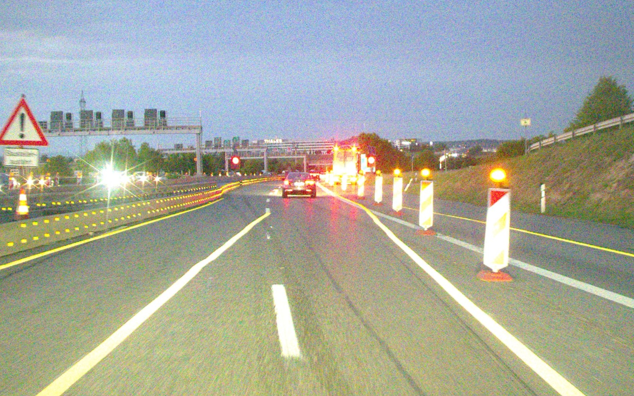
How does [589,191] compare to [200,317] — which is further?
[589,191]

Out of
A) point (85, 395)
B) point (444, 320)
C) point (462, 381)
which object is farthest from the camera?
point (444, 320)

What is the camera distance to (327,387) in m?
9.06

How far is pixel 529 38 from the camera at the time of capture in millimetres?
17862

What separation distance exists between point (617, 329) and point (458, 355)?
2500 mm

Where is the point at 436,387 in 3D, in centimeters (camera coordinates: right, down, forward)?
(83, 131, 918)

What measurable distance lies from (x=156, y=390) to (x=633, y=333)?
5.25m

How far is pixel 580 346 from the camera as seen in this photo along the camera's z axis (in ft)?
36.7

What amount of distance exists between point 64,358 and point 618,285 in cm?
903

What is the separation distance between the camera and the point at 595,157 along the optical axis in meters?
56.3

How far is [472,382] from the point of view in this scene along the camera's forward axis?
9.32 m

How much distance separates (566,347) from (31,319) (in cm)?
522

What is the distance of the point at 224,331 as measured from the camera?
12.1 metres

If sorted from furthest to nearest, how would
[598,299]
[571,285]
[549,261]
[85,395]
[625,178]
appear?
[625,178]
[549,261]
[571,285]
[598,299]
[85,395]

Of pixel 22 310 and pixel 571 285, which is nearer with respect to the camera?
pixel 22 310

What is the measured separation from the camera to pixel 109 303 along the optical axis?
14436mm

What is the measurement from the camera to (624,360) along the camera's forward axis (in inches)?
410

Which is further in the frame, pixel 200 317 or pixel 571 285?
pixel 571 285

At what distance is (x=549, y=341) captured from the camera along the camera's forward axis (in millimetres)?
11604

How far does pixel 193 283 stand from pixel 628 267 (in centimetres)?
723

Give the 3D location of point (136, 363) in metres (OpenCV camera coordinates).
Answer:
(-1.40, 1.27, 10.21)

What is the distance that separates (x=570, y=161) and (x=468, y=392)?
52.0m

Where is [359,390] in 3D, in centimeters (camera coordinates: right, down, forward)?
(29, 131, 904)
